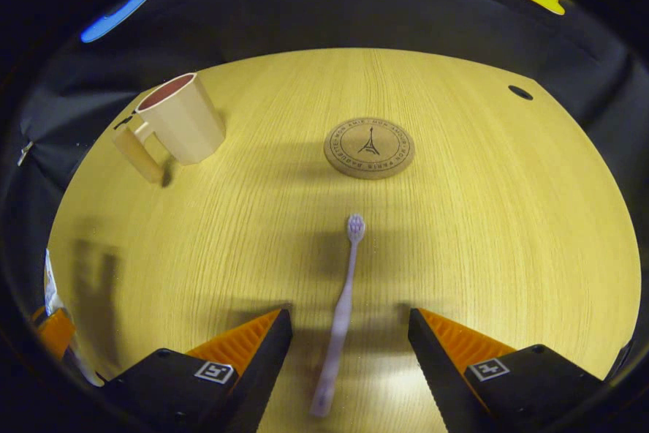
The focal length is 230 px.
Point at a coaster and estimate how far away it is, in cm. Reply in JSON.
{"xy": [369, 145], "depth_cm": 22.9}
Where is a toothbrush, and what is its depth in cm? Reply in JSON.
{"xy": [327, 379], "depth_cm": 12.5}
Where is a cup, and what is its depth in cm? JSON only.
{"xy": [177, 113], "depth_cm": 16.6}
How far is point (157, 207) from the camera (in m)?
0.209
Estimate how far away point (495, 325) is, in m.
0.137
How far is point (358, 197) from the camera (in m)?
0.202
